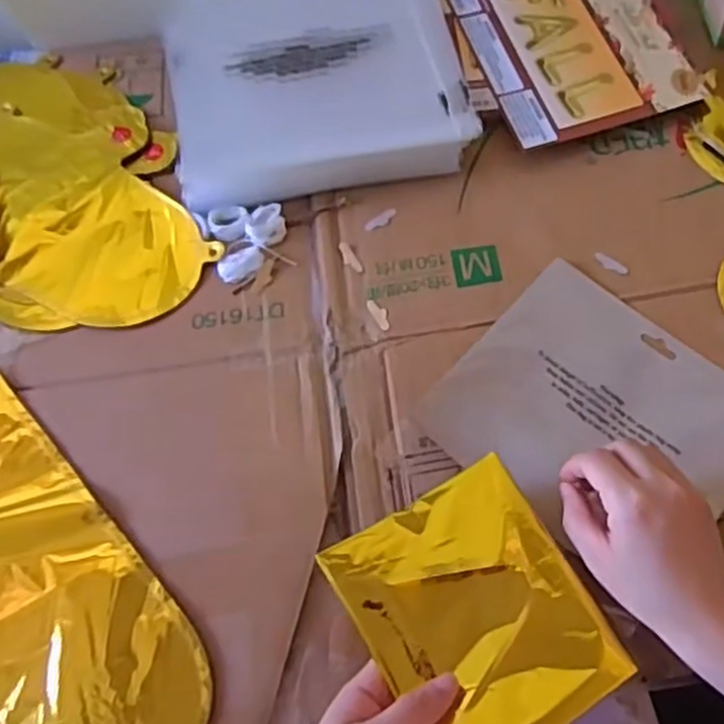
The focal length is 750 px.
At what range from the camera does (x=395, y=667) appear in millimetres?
391

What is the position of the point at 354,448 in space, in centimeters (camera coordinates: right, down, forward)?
(0.0, 5.7, 49.8)

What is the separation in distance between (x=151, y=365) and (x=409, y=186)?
0.226m

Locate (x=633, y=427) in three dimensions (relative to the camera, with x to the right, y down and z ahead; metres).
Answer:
(0.179, 0.043, 0.465)

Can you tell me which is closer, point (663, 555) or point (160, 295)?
point (663, 555)

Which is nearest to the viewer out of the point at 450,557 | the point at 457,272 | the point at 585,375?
the point at 450,557

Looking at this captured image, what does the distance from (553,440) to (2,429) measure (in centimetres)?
36.1

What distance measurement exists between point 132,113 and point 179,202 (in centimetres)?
11.0

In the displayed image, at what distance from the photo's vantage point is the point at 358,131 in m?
0.594

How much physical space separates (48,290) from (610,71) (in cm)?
45.5

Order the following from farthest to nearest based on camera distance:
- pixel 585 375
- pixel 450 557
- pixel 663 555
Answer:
pixel 585 375 > pixel 450 557 > pixel 663 555

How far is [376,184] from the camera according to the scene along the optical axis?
58.7cm

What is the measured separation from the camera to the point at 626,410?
0.472 m

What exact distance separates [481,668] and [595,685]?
6.1cm

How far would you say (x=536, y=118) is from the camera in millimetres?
577

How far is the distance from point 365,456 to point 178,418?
0.128 meters

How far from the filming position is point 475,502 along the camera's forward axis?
0.422m

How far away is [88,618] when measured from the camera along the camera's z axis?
1.562ft

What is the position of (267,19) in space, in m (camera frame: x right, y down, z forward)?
(-0.069, -0.282, 0.665)

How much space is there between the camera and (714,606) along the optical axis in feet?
1.175

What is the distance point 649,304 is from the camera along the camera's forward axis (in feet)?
1.654

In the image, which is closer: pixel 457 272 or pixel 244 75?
pixel 457 272

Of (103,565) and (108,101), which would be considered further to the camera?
(108,101)
